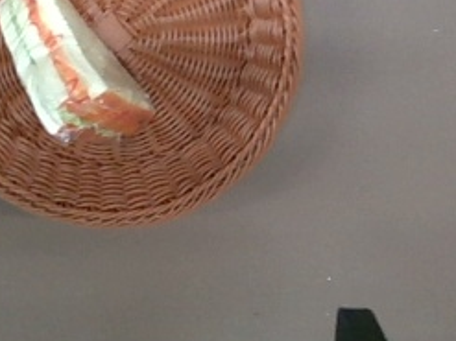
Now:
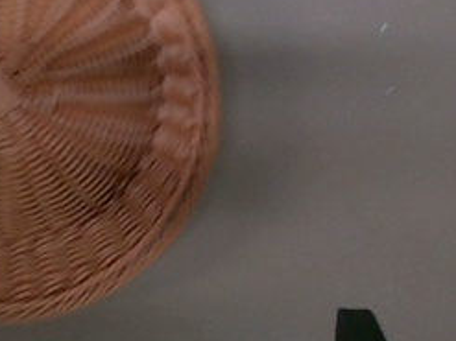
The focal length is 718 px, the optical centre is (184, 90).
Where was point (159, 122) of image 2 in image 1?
[246, 59]
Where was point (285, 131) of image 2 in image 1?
[349, 67]
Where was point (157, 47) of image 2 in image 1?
out of view
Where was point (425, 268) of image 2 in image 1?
out of view
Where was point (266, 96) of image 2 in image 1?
[334, 37]
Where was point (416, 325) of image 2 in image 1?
out of view
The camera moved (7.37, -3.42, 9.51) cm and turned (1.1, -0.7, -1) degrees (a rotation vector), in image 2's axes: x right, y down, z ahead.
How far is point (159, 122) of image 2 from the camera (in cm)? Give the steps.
Match in image 1: (246, 59)
Lens distortion: small
Corrected for the turn = (246, 59) rotated by (-1.1, 0.7, 1) degrees = (255, 74)
Disparity in x = 255 - 159 = 96 px
Pixels from centre = 255 - 184 = 71 px
Depth = (focal length * move right - pixels from centre * move ahead) / disparity = (718 * 7.37 - 71 * 9.51) / 96 = (5291.66 - 675.21) / 96 = 4616.45 / 96 = 48.1 cm
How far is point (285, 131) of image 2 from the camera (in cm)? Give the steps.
Match in image 1: (349, 67)
Lens distortion: small
Corrected for the turn = (349, 67) rotated by (-1.1, 0.7, 1) degrees = (358, 84)
Disparity in x = 358 - 285 = 73 px
Pixels from centre = 358 - 184 = 174 px
Depth = (focal length * move right - pixels from centre * move ahead) / disparity = (718 * 7.37 - 174 * 9.51) / 73 = (5291.66 - 1654.74) / 73 = 3636.92 / 73 = 49.8 cm
